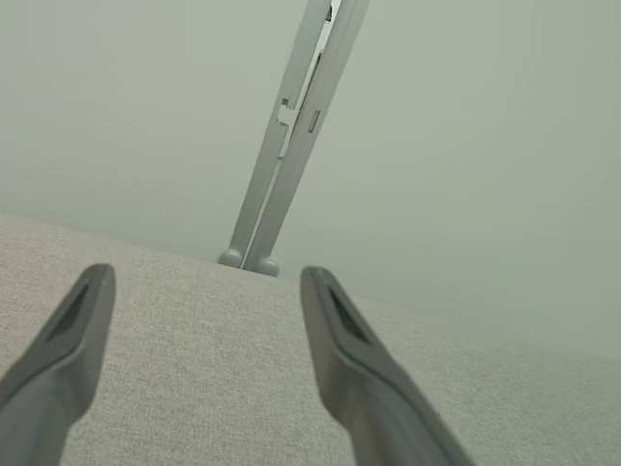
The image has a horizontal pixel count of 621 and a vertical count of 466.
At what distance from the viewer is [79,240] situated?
421 millimetres

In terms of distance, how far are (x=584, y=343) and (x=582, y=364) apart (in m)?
0.494

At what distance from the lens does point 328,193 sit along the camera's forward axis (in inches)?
31.27

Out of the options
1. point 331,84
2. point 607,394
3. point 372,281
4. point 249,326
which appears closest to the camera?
point 249,326

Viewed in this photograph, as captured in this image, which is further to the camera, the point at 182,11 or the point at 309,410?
the point at 182,11

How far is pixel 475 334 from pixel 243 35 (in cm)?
48.5

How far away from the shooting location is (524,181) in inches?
33.41

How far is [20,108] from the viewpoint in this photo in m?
0.630

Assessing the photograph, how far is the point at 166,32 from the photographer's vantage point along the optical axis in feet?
2.092

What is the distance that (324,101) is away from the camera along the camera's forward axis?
0.730 metres

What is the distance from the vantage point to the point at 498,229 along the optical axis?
0.881 meters

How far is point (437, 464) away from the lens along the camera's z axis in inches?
2.69

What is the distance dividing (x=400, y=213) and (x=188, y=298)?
0.515m

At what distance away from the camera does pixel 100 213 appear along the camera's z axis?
28.61 inches

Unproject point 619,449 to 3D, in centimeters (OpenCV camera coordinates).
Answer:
(25.3, 18.1, 44.1)

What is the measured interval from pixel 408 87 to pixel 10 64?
58.4 centimetres

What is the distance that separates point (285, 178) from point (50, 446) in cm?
71.8

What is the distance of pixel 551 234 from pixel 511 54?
0.323 meters

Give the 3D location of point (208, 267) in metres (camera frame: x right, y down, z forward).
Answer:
(-0.106, 0.035, 0.479)

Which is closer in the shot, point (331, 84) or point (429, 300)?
point (331, 84)

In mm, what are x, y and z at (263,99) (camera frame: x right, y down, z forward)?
(-71, -200, 710)

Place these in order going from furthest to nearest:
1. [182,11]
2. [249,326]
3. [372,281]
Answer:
[372,281]
[182,11]
[249,326]
